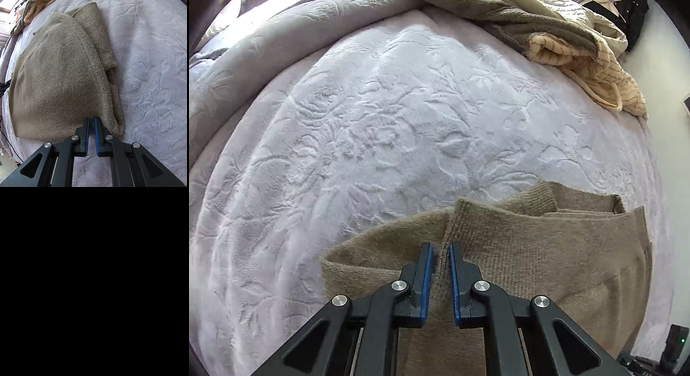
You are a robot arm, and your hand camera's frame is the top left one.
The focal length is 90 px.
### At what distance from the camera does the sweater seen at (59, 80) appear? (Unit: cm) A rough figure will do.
Approximately 12cm.

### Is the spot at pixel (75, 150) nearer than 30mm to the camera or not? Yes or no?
no

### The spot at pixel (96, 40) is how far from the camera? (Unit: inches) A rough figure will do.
It's 4in away.

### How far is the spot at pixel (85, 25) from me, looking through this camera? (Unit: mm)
That's 106mm.

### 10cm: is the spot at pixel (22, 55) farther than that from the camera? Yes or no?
yes

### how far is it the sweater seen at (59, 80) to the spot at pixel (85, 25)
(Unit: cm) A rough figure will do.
Approximately 9cm.

